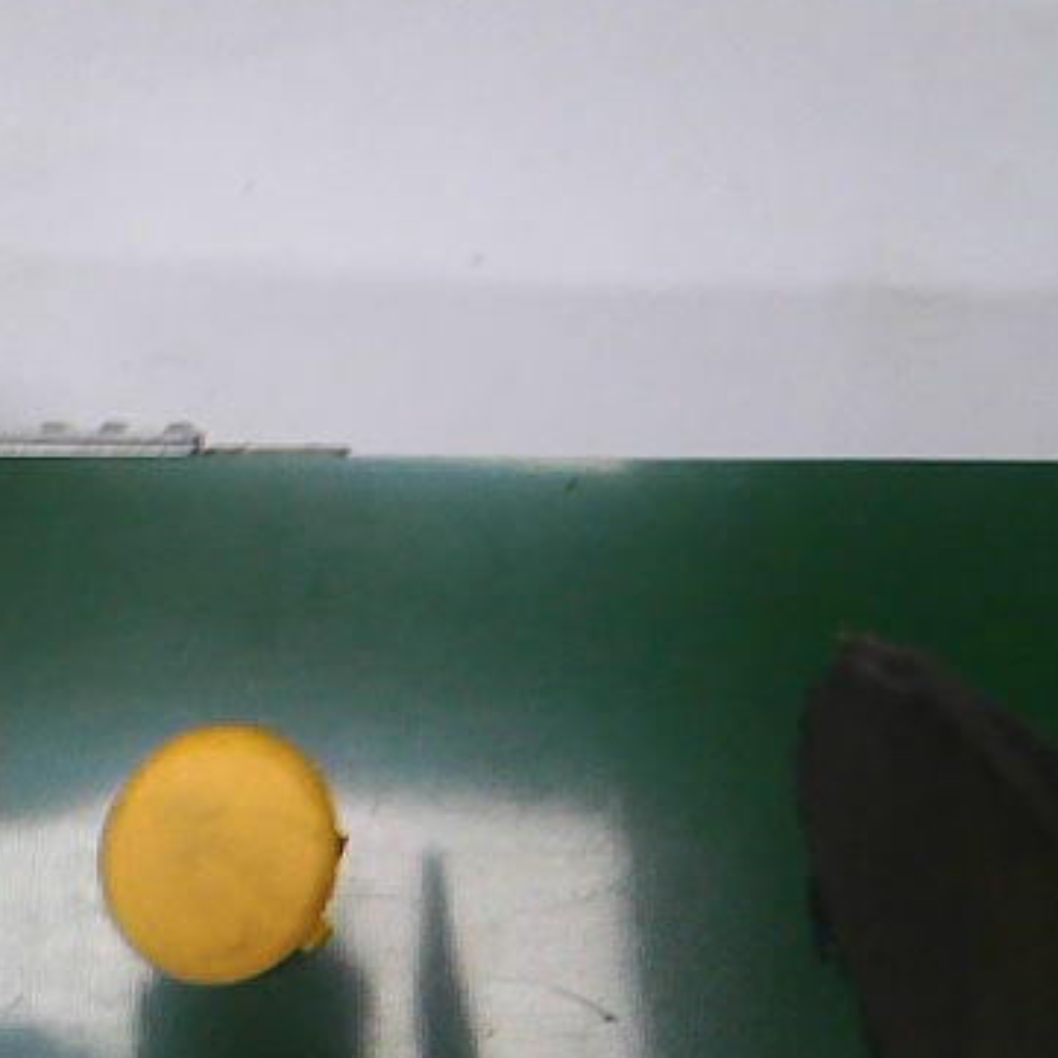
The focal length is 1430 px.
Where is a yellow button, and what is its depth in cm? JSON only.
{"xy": [218, 854], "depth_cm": 20.0}
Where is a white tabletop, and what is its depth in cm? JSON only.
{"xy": [634, 156], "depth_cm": 43.2}
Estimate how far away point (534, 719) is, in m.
0.308
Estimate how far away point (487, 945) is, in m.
0.293
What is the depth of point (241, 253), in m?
0.411
